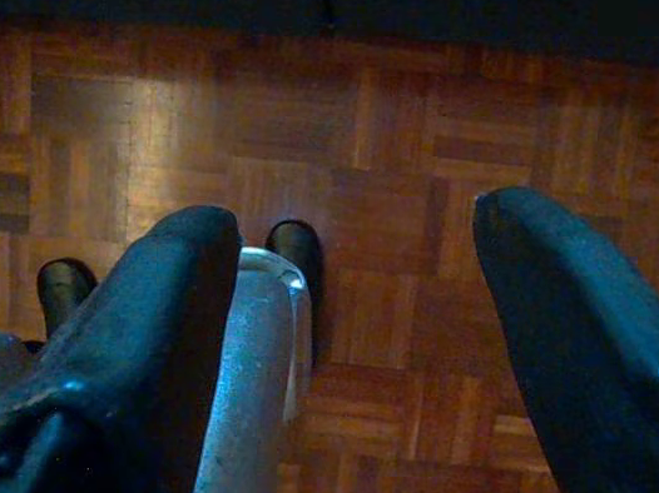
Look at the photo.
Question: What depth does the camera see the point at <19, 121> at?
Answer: ~66.3 centimeters.

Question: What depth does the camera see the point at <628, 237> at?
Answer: ~64.6 centimeters.

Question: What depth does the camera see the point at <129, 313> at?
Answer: ~6.2 centimeters.

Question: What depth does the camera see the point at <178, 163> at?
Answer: ~65.8 centimeters.

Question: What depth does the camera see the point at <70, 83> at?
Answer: ~65.4 centimeters.

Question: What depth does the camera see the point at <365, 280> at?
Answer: ~66.7 centimeters.

